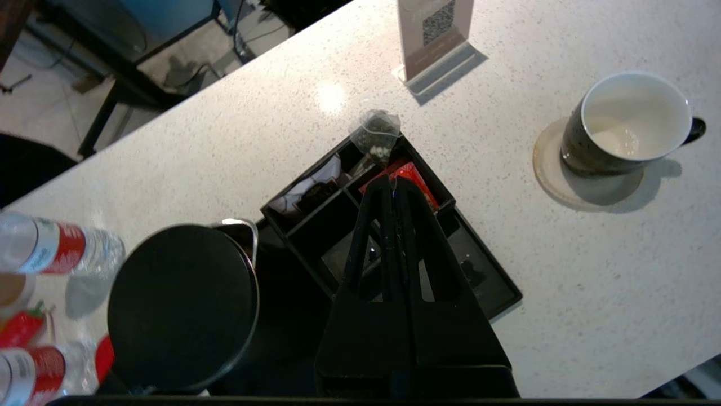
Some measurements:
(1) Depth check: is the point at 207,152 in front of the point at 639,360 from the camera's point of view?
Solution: No.
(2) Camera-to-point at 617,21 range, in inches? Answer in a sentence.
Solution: Relative to the camera, the point at 617,21 sits at a depth of 18.2 in.
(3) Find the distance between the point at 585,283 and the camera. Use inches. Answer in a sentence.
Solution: In this image, the depth of the point at 585,283 is roughly 16.0 in.
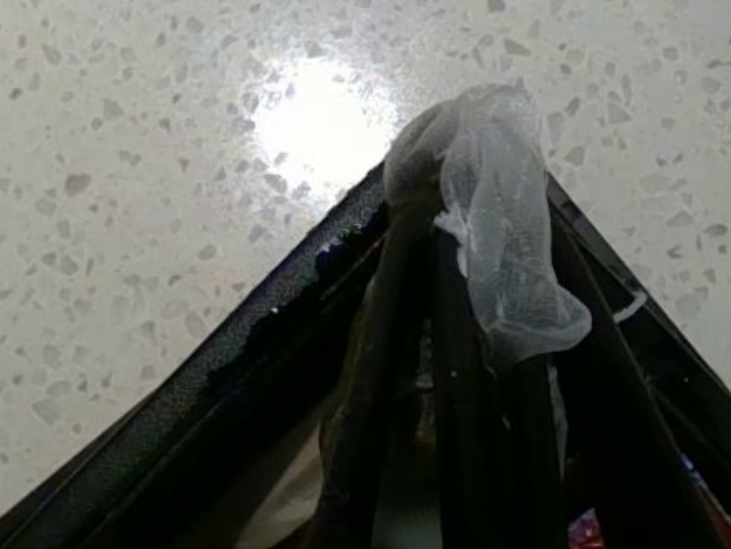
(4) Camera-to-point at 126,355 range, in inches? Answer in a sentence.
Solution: Relative to the camera, the point at 126,355 sits at a depth of 9.0 in.
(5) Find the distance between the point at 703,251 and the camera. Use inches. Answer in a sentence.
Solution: In this image, the depth of the point at 703,251 is roughly 8.8 in.
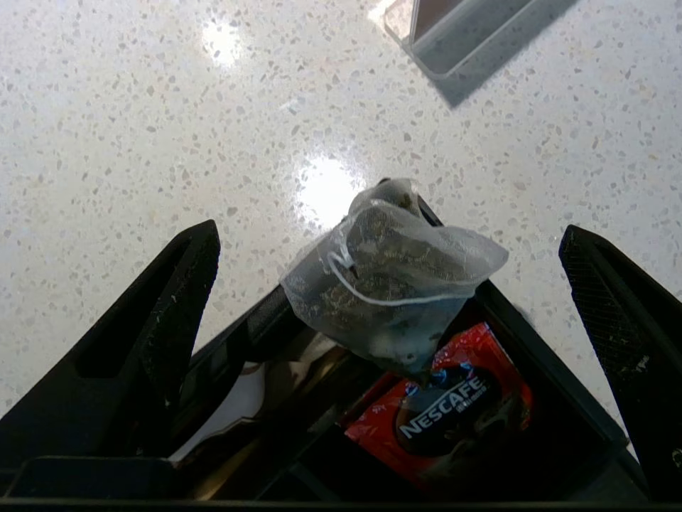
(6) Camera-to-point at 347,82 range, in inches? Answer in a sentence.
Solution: Relative to the camera, the point at 347,82 sits at a depth of 9.4 in.
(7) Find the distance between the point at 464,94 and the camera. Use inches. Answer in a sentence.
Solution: In this image, the depth of the point at 464,94 is roughly 9.2 in.
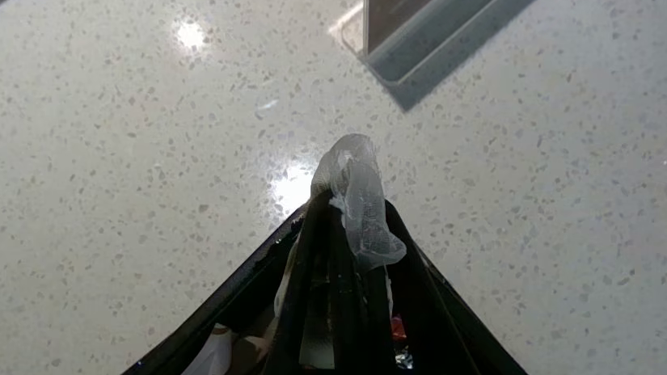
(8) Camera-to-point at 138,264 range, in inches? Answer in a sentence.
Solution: Relative to the camera, the point at 138,264 sits at a depth of 11.2 in.
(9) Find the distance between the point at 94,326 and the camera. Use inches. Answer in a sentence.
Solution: In this image, the depth of the point at 94,326 is roughly 11.0 in.
